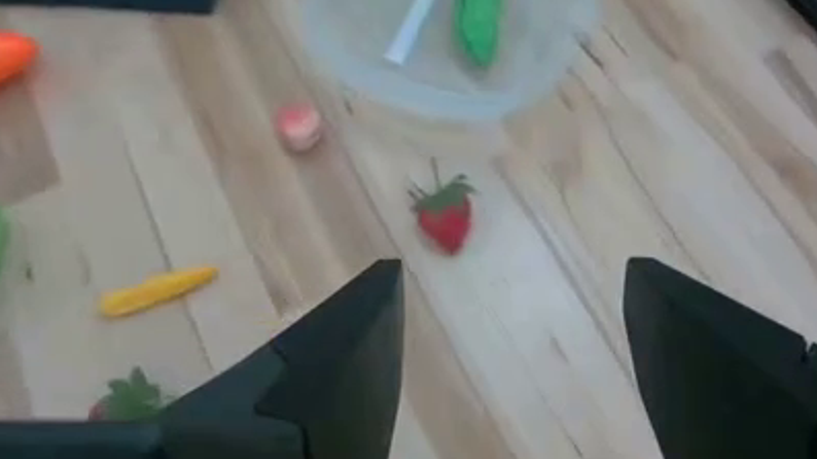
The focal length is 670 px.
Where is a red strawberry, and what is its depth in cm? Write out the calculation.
Location: (443, 206)
Edges: (417, 224), (469, 211)
Apparent span = √((469 - 417)² + (224 - 211)²) = 54 px
True span ≈ 3.1 cm
Distance = focal length × true span / apparent span = 670 × 3.1 / 54 = 38.5 cm
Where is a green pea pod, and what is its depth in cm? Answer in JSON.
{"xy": [480, 1], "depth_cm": 43.3}
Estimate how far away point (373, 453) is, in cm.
8.2
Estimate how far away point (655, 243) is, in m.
0.401
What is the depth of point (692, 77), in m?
0.449
